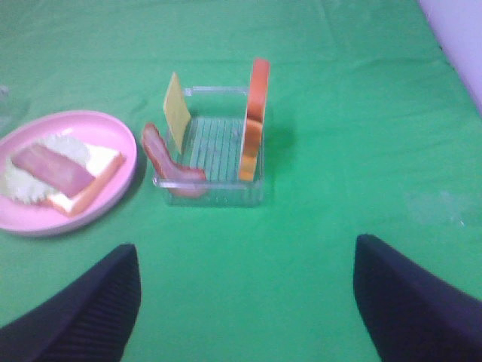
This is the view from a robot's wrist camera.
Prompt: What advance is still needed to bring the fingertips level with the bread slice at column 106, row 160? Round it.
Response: ~15 inches.

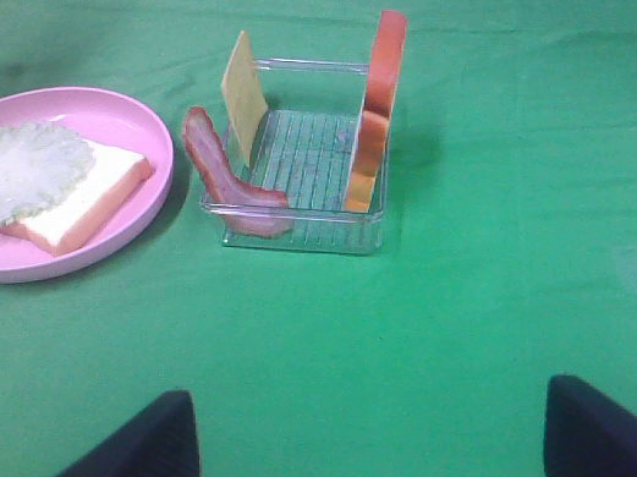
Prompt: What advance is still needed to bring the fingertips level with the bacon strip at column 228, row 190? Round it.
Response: ~14 inches.

